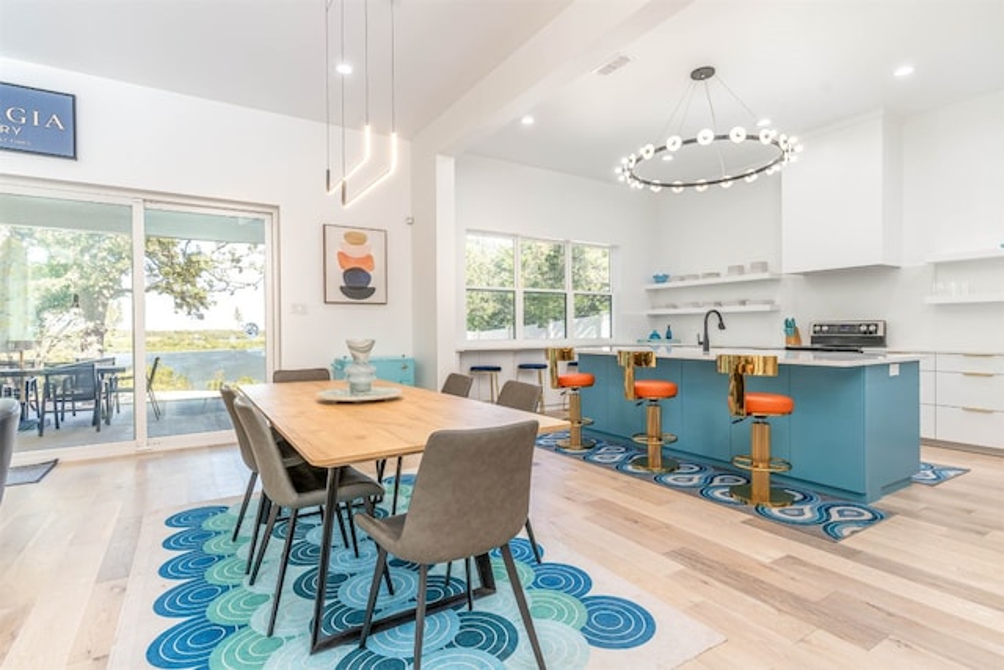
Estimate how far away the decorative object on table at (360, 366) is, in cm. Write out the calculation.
Endpoints: (360, 339), (360, 394)
Actual size ≈ 29.4 cm
Size in the image = 394 - 339 = 55 px
Focal length ≈ 500 px
Distance from the camera = focal length × actual size / size in the image = 500 × 29.4 / 55 = 267.3 cm
